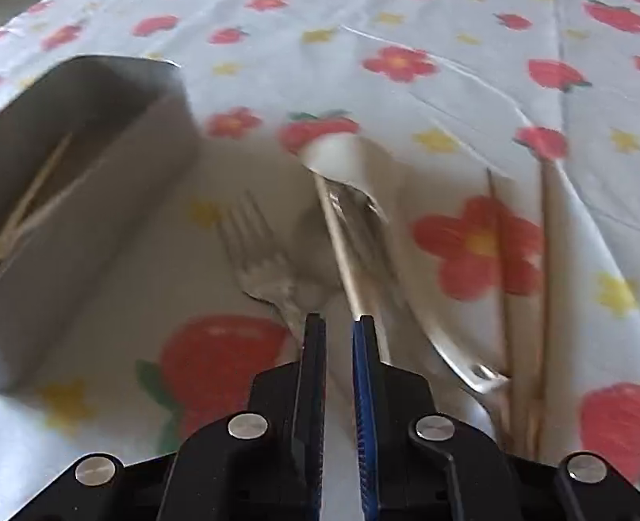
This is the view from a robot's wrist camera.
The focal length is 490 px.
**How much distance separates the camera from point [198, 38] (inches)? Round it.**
16

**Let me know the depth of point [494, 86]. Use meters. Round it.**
0.32

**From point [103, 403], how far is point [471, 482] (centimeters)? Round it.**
18

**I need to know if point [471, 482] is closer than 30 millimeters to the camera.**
nope

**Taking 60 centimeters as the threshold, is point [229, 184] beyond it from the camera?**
nope

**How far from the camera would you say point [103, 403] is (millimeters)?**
196

